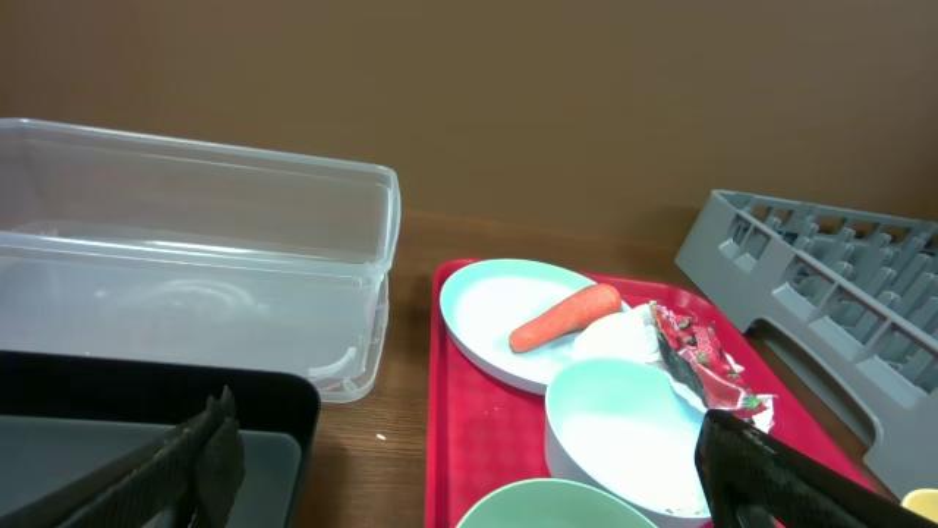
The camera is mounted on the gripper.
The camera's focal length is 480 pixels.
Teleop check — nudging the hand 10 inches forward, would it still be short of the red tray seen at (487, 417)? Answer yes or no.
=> No.
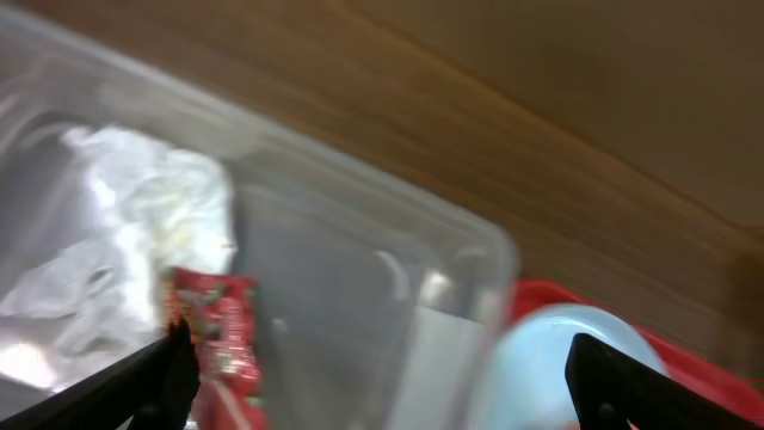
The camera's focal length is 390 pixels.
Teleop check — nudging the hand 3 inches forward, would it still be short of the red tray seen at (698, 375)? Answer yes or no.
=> Yes.
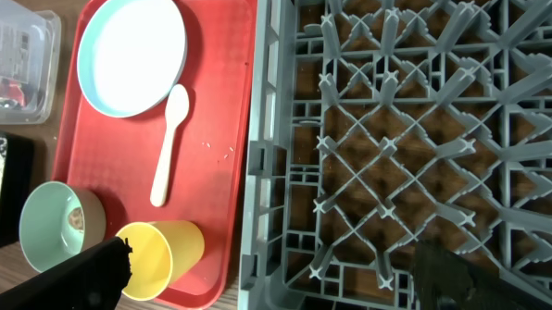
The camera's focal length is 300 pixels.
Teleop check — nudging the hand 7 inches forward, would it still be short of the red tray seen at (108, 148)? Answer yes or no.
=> Yes.
